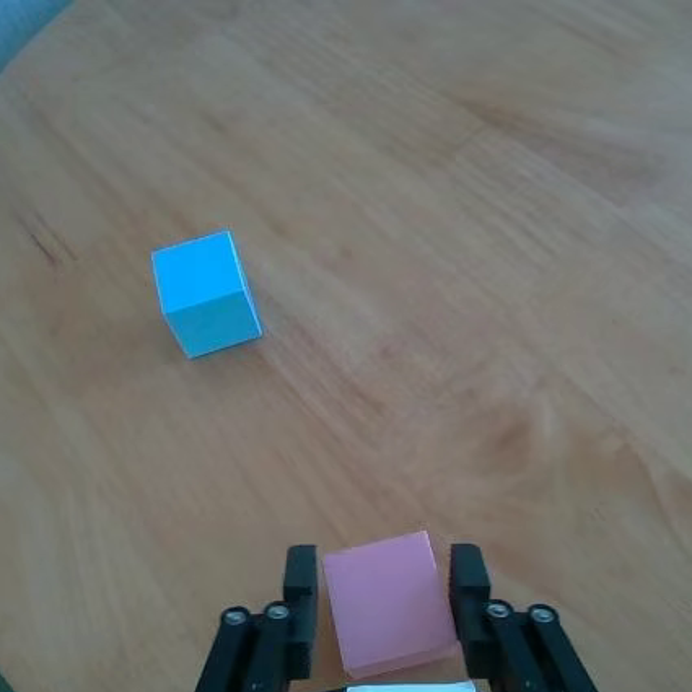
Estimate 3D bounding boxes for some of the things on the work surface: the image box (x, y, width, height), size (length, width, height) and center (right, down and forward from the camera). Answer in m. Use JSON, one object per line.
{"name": "blue cube", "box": [151, 231, 111, 127], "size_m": [0.031, 0.031, 0.031], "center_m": [-0.051, -0.017, 0.243]}

